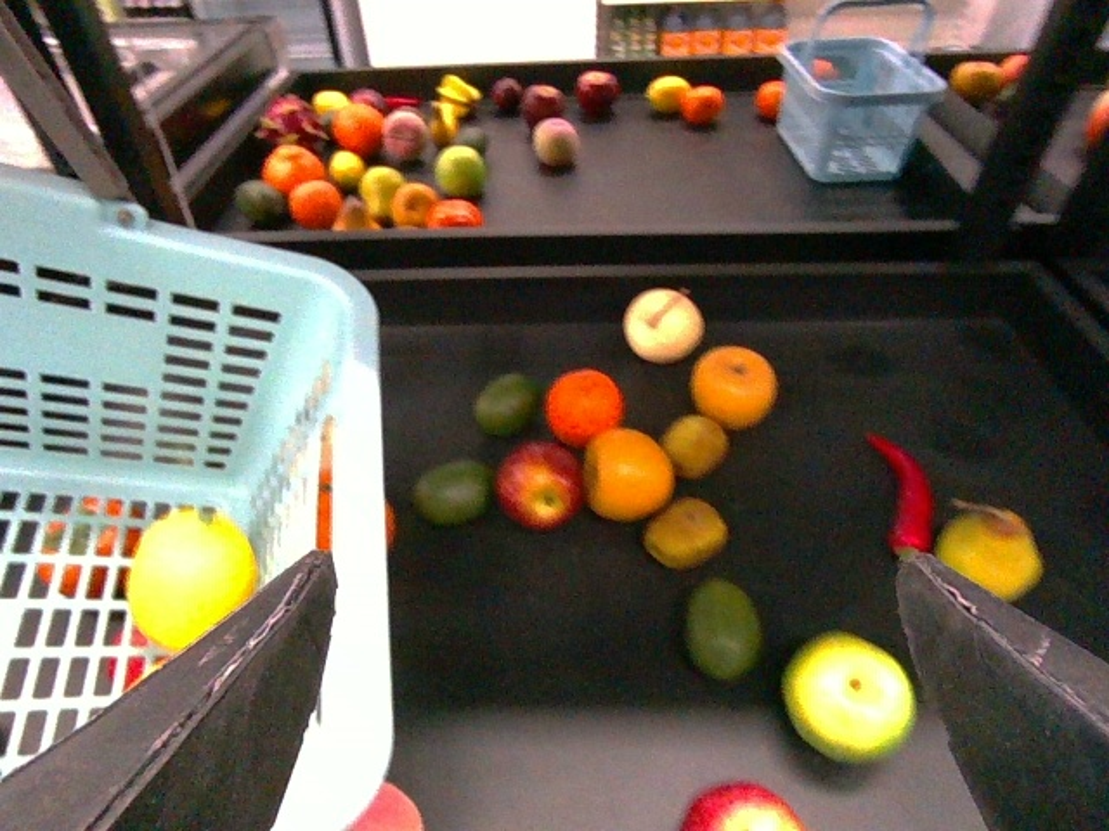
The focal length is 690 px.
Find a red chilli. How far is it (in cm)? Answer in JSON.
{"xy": [905, 494], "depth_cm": 67.5}
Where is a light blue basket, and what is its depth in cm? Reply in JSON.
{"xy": [210, 383], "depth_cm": 40.6}
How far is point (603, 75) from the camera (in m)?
1.39
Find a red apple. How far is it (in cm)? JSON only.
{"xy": [539, 483], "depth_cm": 65.2}
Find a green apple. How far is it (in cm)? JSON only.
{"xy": [848, 695], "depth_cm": 48.5}
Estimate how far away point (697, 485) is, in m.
0.72
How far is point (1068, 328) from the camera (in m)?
0.80
